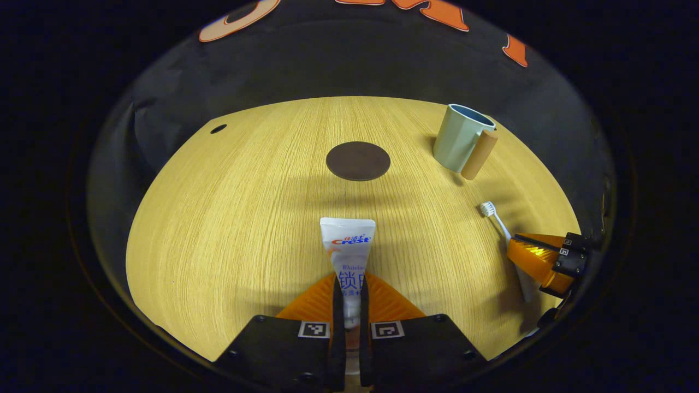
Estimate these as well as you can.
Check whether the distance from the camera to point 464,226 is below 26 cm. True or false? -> True.
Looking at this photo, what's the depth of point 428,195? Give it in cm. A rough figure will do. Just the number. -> 21
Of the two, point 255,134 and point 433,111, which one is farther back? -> point 433,111
